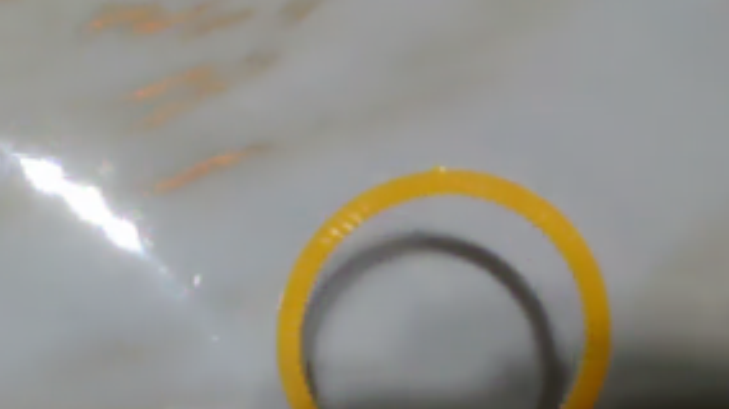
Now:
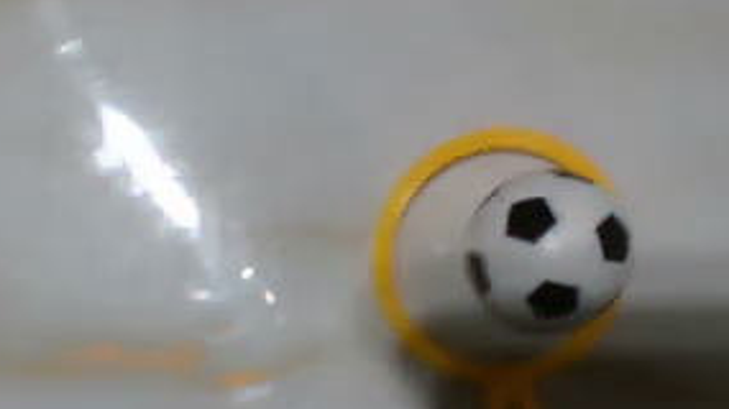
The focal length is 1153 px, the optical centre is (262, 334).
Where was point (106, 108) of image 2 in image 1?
out of view
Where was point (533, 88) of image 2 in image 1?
out of view
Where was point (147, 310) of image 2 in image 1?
out of view
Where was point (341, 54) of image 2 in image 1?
out of view
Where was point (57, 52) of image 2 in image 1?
out of view
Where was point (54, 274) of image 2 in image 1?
out of view
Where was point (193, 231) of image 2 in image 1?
out of view
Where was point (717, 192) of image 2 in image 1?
out of view
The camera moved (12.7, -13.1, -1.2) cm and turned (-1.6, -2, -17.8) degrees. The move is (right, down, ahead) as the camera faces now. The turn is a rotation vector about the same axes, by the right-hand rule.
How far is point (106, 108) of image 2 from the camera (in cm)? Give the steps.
In image 1: out of view, so can't triangulate
Depth by eye ≈ 27.0 cm
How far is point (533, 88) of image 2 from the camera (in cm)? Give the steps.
In image 1: out of view, so can't triangulate
Depth by eye ≈ 27.0 cm
